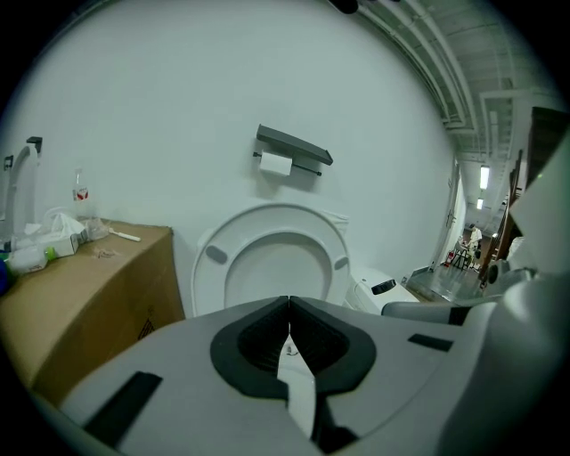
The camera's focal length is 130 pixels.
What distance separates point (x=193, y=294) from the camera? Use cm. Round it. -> Point (x=193, y=294) sits about 22 centimeters away.
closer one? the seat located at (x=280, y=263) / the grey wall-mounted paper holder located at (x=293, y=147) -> The seat sits closer.
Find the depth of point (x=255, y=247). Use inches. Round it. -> Roughly 10 inches from the viewpoint.
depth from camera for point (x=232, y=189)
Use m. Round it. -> I'd say 0.47 meters.
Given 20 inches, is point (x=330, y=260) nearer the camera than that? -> Yes.
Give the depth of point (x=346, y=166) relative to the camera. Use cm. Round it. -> Roughly 58 centimeters from the viewpoint.
